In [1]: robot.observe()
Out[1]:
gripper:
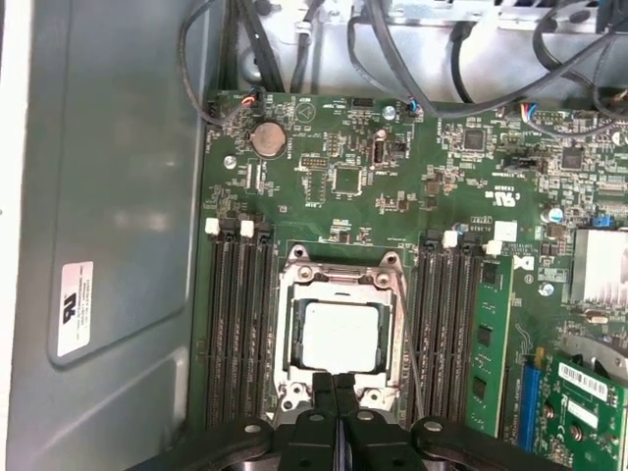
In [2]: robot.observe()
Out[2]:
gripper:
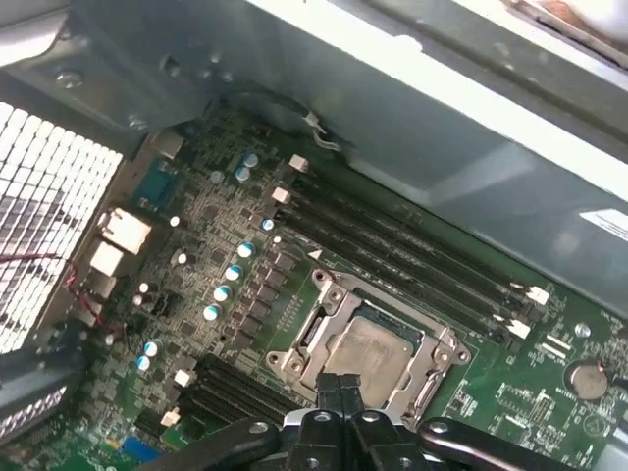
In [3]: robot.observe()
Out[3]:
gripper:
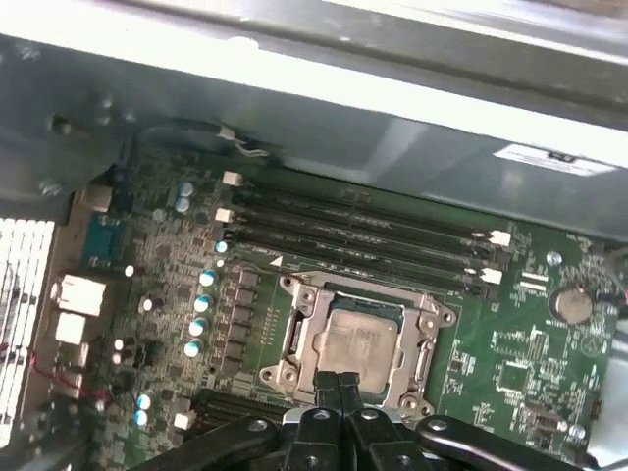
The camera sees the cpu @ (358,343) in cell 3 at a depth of 22 cm.
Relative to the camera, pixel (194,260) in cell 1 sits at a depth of 24 cm.
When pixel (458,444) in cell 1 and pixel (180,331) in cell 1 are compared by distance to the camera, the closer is pixel (458,444) in cell 1.
